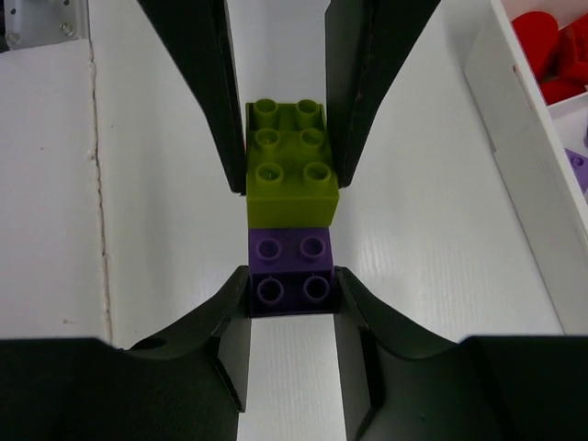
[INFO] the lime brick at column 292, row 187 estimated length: 0.048 m
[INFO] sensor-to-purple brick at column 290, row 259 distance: 0.135 m
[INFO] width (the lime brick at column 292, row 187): 0.029 m
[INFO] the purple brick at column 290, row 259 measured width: 0.030 m
